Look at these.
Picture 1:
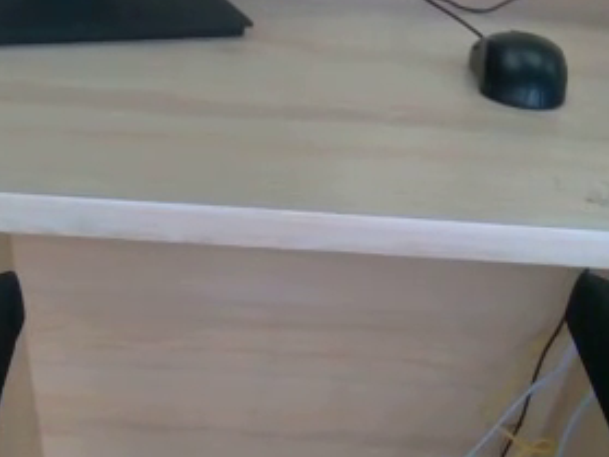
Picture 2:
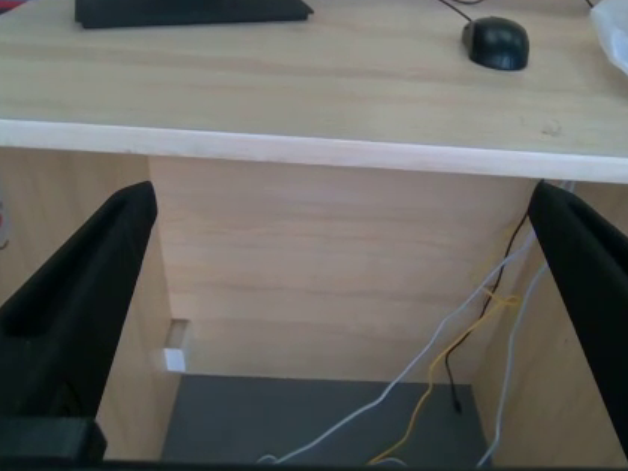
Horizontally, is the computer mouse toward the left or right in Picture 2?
right
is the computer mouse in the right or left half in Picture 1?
right
